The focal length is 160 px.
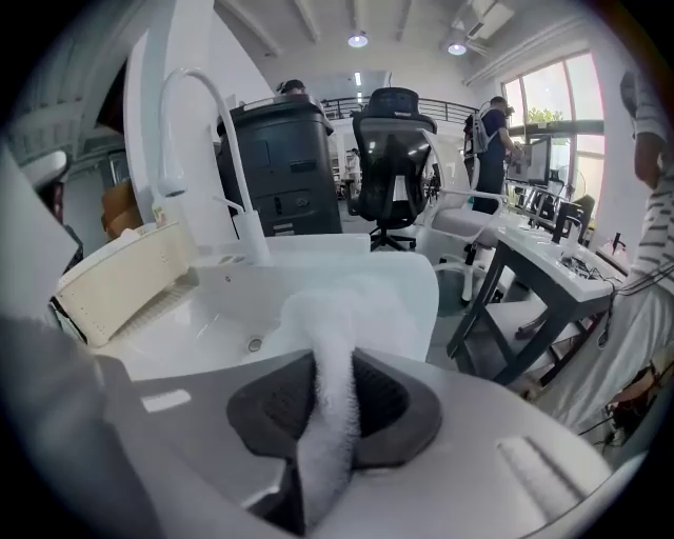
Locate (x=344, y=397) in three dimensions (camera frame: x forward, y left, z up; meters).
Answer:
(0.087, -0.006, -0.083)

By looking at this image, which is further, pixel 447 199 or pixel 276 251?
pixel 447 199

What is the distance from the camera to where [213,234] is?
1.970 ft

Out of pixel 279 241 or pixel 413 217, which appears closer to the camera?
pixel 279 241

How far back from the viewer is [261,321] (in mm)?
395

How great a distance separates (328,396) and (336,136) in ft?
21.007

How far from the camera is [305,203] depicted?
0.749m

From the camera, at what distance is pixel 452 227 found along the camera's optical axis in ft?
2.244

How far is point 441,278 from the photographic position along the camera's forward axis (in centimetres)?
96.1

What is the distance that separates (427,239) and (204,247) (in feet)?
5.835

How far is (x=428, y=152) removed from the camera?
0.782m

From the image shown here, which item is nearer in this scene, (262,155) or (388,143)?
(262,155)

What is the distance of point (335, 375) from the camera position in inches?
3.60

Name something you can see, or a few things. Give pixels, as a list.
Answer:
- towel [363,300]

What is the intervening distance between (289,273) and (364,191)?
3.004 feet

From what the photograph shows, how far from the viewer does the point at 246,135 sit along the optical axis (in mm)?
542

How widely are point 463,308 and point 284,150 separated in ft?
4.013

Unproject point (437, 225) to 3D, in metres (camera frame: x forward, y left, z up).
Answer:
(0.765, -0.559, 0.239)
